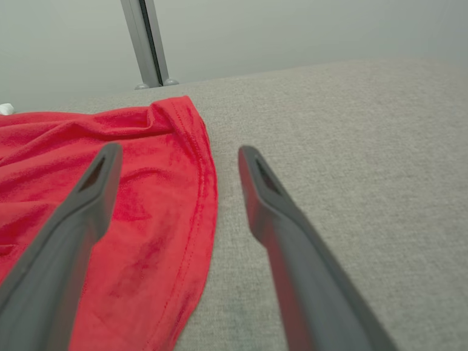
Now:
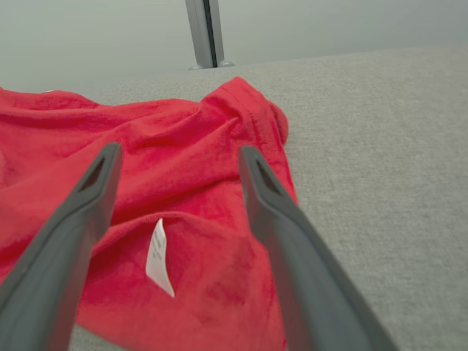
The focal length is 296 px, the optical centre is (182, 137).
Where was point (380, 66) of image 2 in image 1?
[289, 83]
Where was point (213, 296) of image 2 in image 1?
[111, 297]
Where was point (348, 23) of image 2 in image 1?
[278, 42]
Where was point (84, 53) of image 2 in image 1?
[30, 76]
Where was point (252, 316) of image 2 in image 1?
[146, 311]
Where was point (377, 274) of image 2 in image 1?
[258, 265]
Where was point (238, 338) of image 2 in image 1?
[130, 331]
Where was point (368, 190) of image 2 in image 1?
hidden
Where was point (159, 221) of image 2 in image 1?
hidden
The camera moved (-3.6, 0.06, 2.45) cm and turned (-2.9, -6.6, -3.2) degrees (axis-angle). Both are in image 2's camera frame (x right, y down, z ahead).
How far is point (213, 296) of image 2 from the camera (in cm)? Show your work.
In image 1: (111, 297)
Lens distortion: small
Without the rotation = (111, 297) rotated by (2.9, 6.6, 3.2) degrees = (140, 272)
Disparity in x = 140 − 213 = -73 px
Pixels from centre = 140 − 182 = -42 px
Depth = (focal length × move right − pixels from centre × move ahead) / disparity = (296 × (-3.6) − (-42) × 2.45) / (-73) = (-1065.6 − (-102.9)) / (-73) = -962.7 / (-73) = 13.2 cm
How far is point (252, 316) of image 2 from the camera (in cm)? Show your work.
In image 1: (146, 311)
Lens distortion: small
Without the rotation = (146, 311) rotated by (2.9, 6.6, 3.2) degrees = (172, 289)
Disparity in x = 172 − 252 = -80 px
Pixels from centre = 172 − 182 = -10 px
Depth = (focal length × move right − pixels from centre × move ahead) / disparity = (296 × (-3.6) − (-10) × 2.45) / (-80) = (-1065.6 − (-24.5)) / (-80) = -1041.1 / (-80) = 13.0 cm
